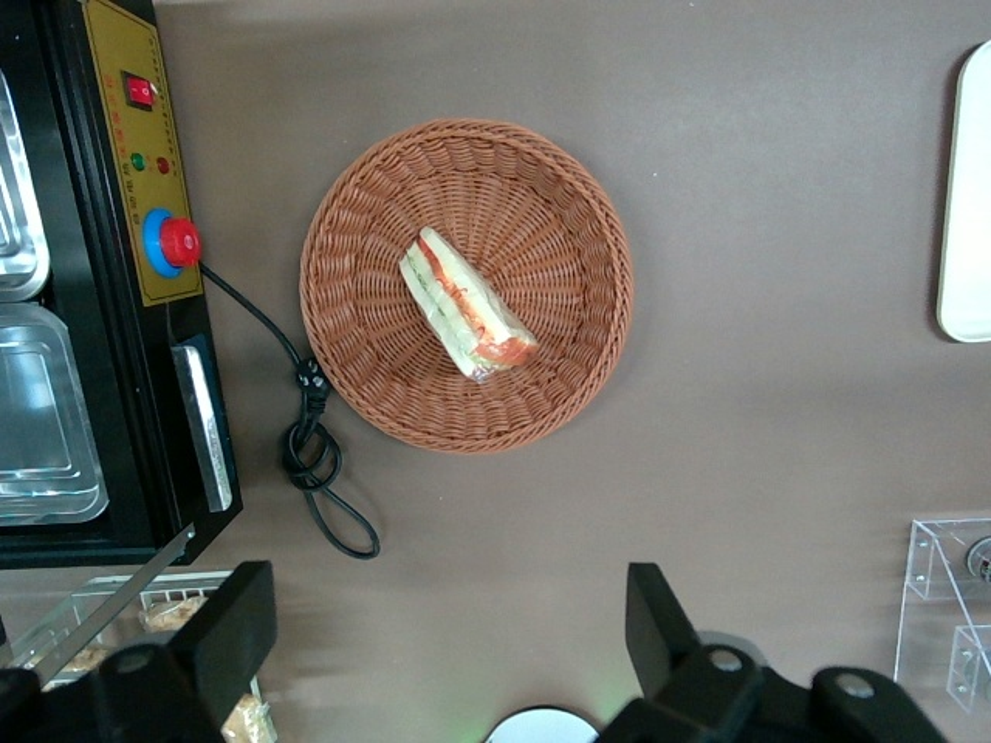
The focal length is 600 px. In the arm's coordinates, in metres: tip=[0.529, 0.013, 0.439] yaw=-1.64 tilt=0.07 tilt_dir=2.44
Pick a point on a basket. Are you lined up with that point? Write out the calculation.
Basket: at (511, 200)
Where the gripper would land: (498, 357)
Offset right in the image ≈ 0.009 m
Offset up in the image ≈ 0.125 m
Image right, in the arm's axes = (cos(yaw), sin(yaw)) = (cos(-1.64), sin(-1.64)) = (-0.069, -0.998)
Image up, in the arm's axes = (-sin(yaw), cos(yaw)) = (0.998, -0.069)
Move = offset right × image right + offset up × image up = 0.009 × (-0.069, -0.998) + 0.125 × (0.998, -0.069) = (0.124, -0.018) m
Goal = tip + move = (0.529, 0.013) + (0.124, -0.018) = (0.653, -0.005) m
Length of the move = √(0.124² + (-0.018)²) = 0.125 m
Lined up (within 0.02 m)? 0.125 ≥ 0.02, so no
